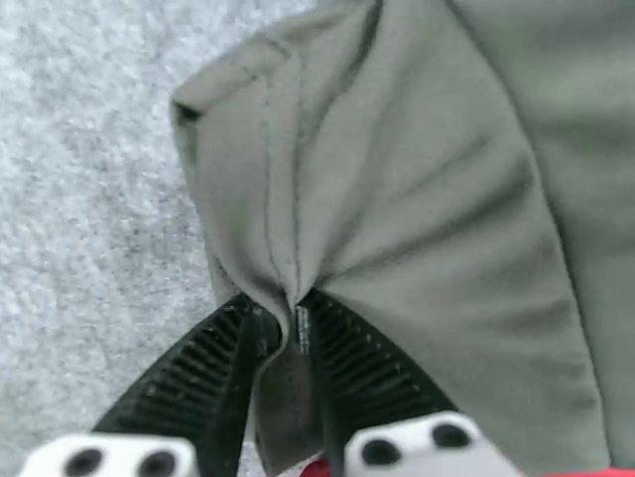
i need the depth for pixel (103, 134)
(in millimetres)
104
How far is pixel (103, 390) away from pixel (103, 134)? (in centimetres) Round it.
8
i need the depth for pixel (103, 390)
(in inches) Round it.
6
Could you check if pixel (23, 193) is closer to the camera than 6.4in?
Yes.
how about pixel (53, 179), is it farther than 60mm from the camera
Yes.
